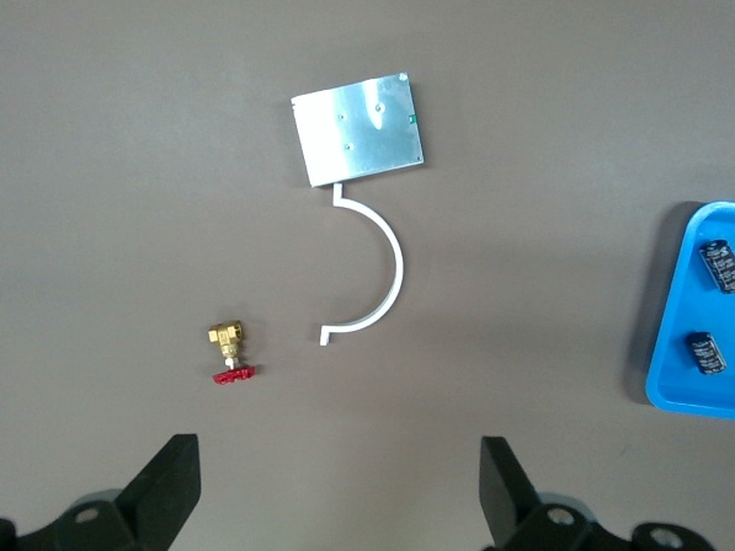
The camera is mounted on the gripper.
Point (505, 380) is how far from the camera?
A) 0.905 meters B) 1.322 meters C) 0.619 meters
C)

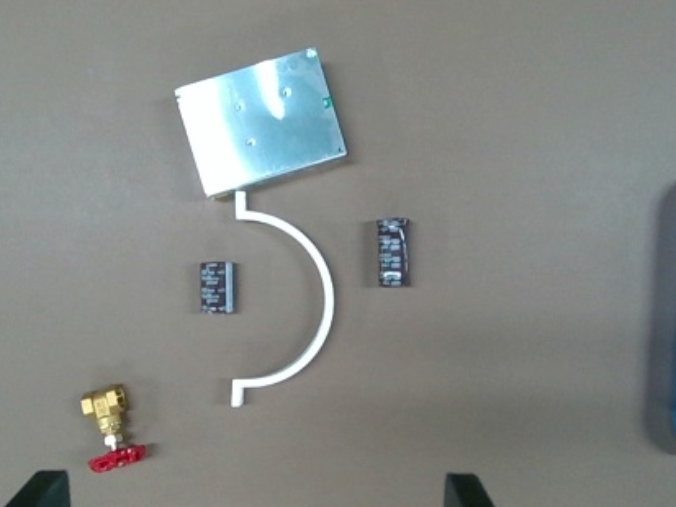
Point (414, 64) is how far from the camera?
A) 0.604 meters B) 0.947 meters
A)

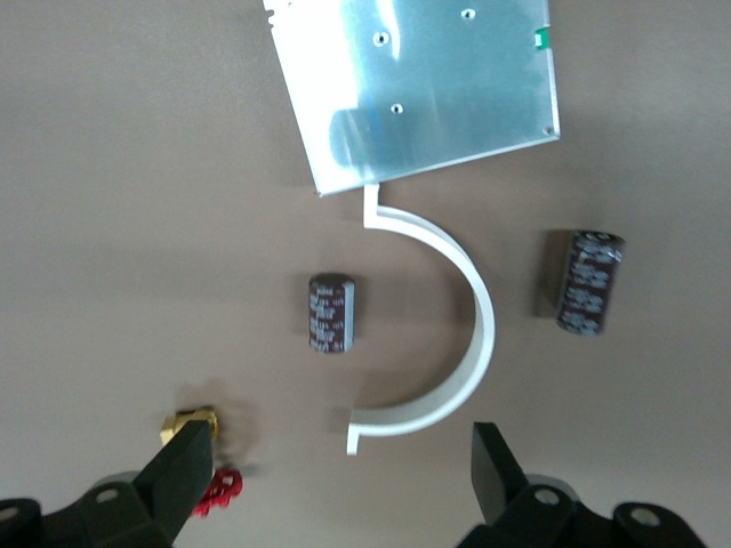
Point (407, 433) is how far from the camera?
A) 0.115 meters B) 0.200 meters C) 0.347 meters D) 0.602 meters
C)

